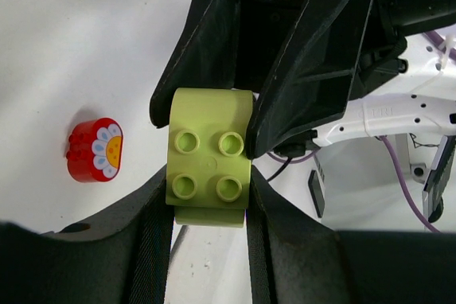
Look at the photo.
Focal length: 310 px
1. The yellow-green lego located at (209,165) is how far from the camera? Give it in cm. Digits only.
11.8
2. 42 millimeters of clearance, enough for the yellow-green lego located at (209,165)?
yes
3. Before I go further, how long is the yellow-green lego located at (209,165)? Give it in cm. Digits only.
5.5
